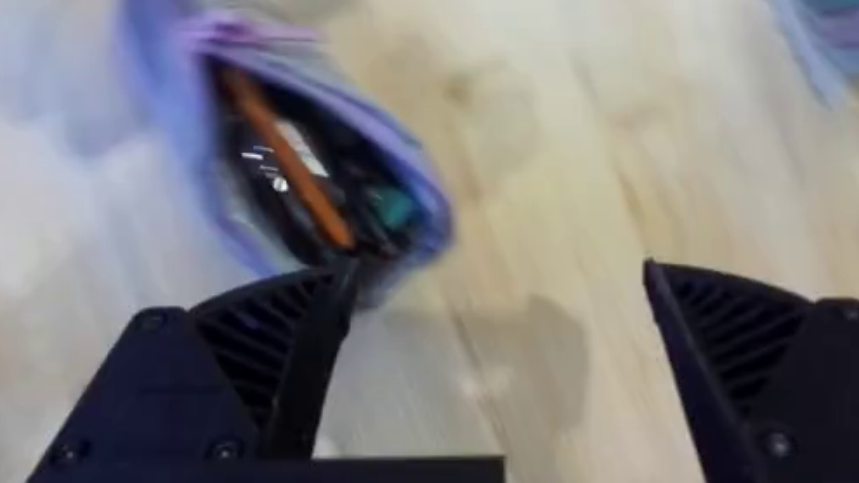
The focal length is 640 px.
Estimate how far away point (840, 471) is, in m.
0.106
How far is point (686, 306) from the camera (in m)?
0.161
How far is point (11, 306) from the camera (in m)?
0.338
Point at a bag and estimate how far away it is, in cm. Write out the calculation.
Location: (202, 32)
Edge pixels: (195, 188), (327, 60)
Size in pixels = √((327 - 195)² + (188 - 60)²) = 184 px
Real size ≈ 8.6 cm
Depth = focal length · real size / size in pixels = 640 · 8.6 / 184 = 29.9 cm
